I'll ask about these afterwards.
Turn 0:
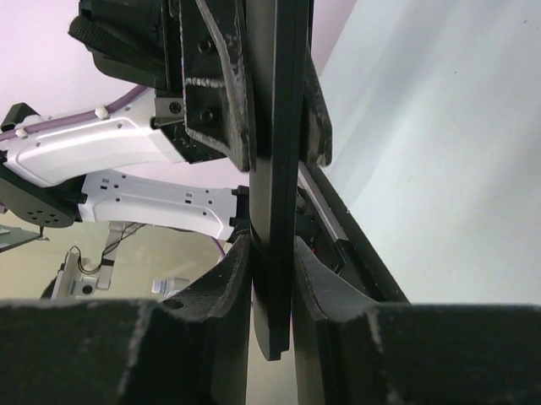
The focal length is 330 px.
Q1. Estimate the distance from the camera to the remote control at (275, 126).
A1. 9.1 centimetres

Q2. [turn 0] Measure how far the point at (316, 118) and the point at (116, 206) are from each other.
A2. 38.0 centimetres

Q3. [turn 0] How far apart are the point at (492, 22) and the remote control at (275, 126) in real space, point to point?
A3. 36.6 centimetres

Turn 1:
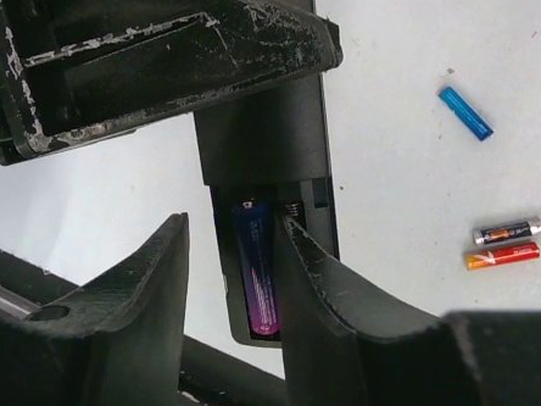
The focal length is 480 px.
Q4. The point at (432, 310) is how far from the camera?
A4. 33.5 centimetres

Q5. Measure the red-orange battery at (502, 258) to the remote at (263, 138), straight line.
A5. 24.1 centimetres

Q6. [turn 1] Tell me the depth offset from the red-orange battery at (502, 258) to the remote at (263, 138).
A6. -18.2 centimetres

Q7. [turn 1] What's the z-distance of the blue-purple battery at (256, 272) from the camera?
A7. 14.5 centimetres

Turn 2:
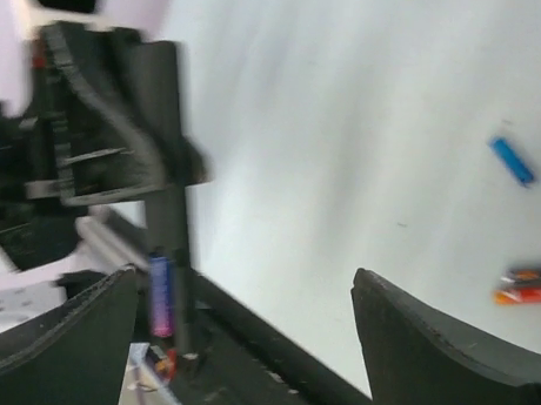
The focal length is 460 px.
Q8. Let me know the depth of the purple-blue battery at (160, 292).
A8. 22.2 centimetres

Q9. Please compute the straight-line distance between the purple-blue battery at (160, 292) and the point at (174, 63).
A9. 10.8 centimetres

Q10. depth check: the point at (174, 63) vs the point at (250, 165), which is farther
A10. The point at (250, 165)

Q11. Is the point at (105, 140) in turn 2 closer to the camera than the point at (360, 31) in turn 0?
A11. Yes

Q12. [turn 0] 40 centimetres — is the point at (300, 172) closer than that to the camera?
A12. No

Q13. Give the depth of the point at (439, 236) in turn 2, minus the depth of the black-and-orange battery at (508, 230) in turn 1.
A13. 5.5 centimetres

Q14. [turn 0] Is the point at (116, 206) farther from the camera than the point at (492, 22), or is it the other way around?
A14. The point at (116, 206)

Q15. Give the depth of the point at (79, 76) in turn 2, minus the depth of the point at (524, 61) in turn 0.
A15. -6.3 centimetres

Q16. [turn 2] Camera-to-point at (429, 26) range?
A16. 40.9 centimetres

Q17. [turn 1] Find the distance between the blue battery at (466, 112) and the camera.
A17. 32.5 centimetres

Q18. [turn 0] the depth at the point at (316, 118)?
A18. 9.3 centimetres

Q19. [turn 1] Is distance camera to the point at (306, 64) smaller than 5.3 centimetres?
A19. No

